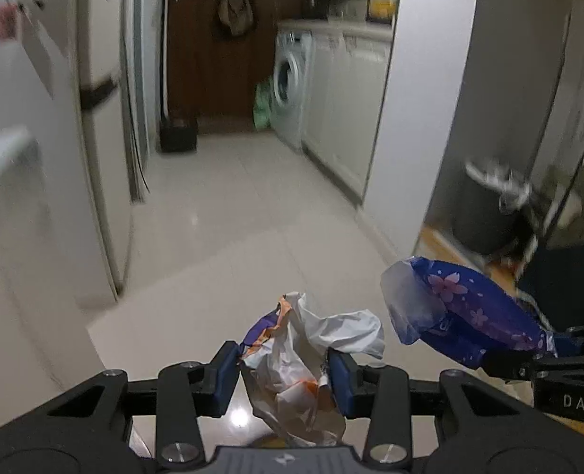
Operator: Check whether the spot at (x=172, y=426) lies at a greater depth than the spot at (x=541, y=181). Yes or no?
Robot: no
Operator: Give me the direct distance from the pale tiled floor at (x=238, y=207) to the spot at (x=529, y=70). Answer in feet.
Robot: 5 feet
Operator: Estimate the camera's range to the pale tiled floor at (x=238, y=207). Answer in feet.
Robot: 6 feet
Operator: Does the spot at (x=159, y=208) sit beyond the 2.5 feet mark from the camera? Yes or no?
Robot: yes
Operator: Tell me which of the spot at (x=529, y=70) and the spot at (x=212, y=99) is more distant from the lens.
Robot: the spot at (x=212, y=99)
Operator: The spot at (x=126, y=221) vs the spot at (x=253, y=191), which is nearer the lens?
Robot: the spot at (x=126, y=221)
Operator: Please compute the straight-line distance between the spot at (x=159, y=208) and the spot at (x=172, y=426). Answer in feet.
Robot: 6 feet
